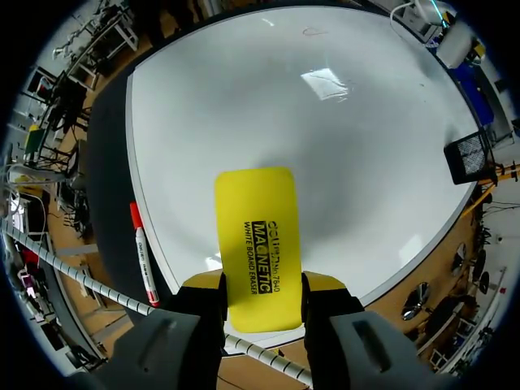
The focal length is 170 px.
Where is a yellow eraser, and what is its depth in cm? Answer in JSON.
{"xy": [255, 199], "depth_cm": 9.8}
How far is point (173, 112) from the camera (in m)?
0.198
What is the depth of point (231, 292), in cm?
9.2
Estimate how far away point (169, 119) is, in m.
0.198
